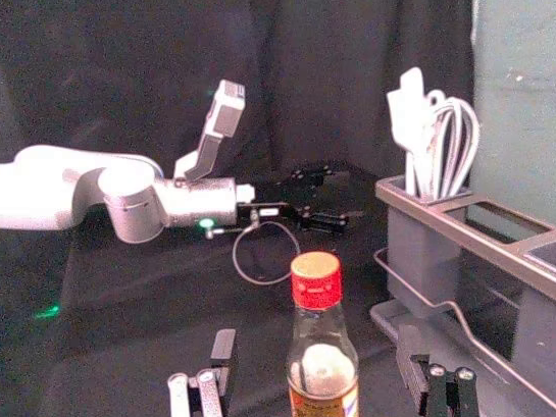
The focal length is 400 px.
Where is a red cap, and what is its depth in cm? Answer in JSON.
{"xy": [316, 268], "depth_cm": 23.4}
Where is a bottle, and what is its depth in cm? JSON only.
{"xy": [323, 360], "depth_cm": 23.3}
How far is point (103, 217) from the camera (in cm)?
75.5
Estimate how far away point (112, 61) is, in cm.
75.3
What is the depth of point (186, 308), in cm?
48.3
